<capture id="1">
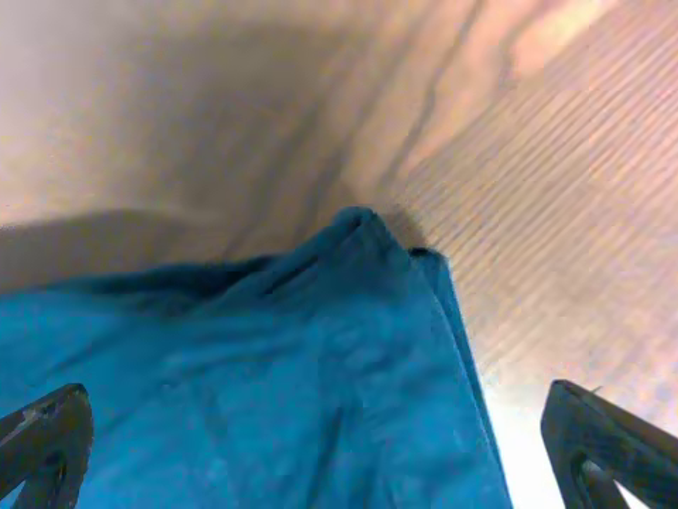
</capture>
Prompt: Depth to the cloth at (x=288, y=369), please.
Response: about 20.3cm

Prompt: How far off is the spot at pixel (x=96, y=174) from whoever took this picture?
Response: about 20.7cm

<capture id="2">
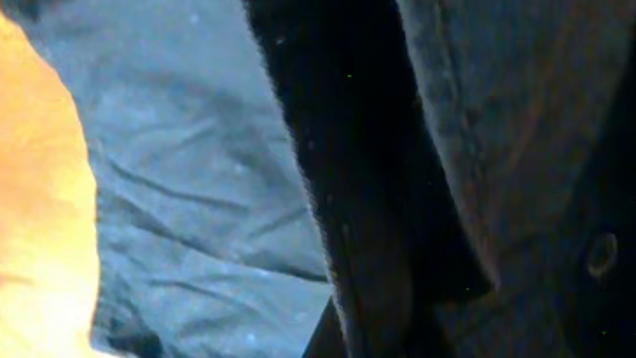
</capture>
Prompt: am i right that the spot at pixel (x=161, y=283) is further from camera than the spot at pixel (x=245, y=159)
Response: yes

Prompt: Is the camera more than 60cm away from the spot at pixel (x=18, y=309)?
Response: no

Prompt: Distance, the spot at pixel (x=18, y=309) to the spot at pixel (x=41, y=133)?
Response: about 15.6cm

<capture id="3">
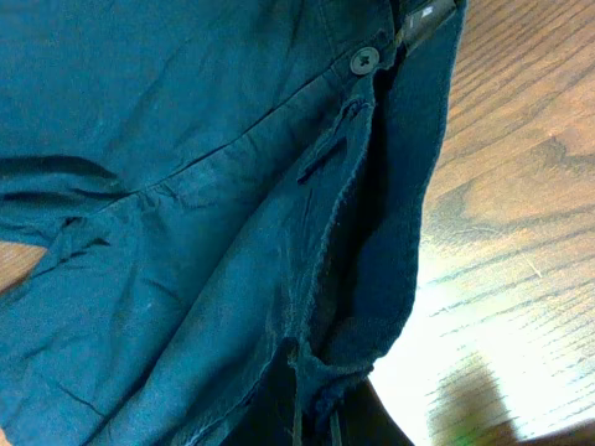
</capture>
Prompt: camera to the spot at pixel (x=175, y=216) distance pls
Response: about 30.7cm

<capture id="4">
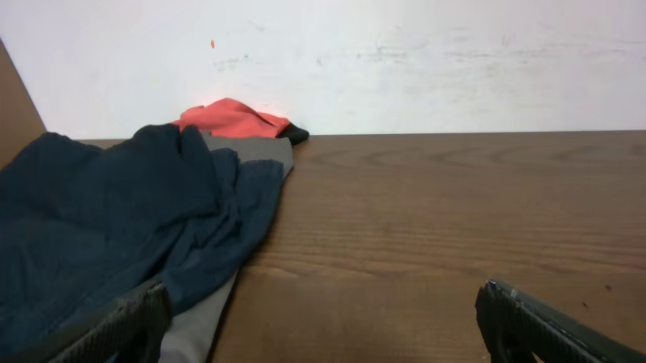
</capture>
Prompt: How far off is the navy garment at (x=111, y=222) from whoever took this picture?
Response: about 31.7cm

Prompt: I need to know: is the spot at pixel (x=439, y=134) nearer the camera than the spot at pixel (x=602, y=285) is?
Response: no

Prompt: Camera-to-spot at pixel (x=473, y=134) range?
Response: about 60.3cm

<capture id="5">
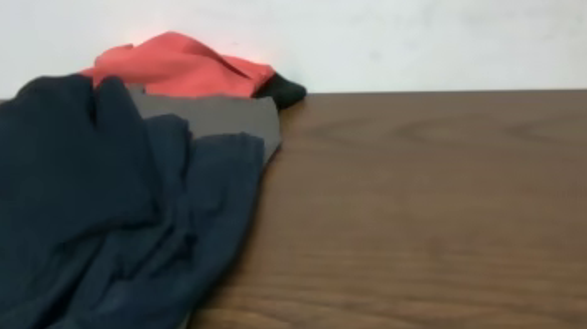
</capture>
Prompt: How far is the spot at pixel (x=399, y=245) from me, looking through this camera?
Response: about 37.8cm

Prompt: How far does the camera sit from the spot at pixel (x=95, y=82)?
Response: about 55.1cm

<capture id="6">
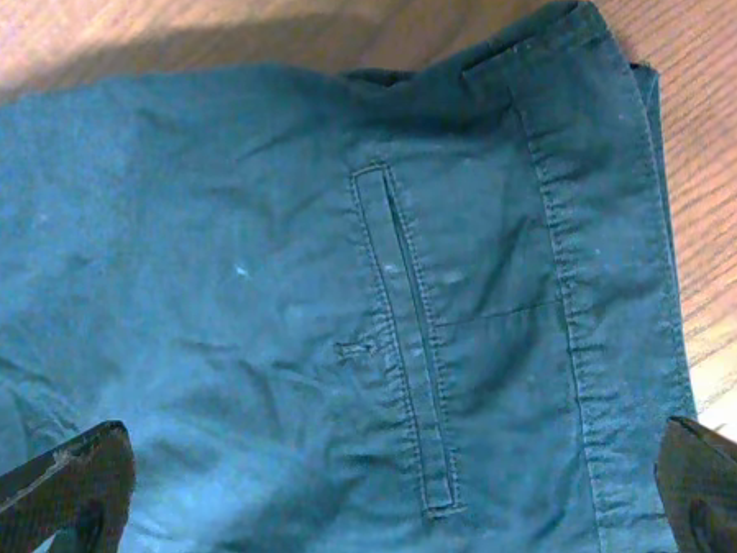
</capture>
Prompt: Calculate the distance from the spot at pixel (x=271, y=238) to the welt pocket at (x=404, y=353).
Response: about 7.9cm

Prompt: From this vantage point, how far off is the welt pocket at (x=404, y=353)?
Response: about 23.2cm

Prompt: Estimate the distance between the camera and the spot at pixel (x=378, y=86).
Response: about 22.8cm

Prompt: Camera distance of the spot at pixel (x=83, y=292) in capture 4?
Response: about 22.9cm

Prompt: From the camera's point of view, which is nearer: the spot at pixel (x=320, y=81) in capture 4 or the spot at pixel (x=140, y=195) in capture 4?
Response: the spot at pixel (x=140, y=195) in capture 4

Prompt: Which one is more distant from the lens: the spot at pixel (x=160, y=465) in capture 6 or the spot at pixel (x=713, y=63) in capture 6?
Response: the spot at pixel (x=160, y=465) in capture 6

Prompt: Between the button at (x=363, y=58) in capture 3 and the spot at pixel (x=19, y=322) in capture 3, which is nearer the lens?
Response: the button at (x=363, y=58) in capture 3

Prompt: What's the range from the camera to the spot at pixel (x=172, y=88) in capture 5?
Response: about 55.7cm

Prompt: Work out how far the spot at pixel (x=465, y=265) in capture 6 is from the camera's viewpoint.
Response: about 22.0cm

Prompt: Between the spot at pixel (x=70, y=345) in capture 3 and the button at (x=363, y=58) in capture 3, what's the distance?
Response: about 32.8cm

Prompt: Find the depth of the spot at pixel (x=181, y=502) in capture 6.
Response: about 27.1cm

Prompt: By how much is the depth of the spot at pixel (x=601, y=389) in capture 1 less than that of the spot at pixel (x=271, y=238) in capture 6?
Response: 3.8cm

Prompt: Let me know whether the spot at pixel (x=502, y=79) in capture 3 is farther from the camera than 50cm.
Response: no

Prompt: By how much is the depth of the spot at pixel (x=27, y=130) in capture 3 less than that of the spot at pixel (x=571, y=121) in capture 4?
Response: 28.3cm

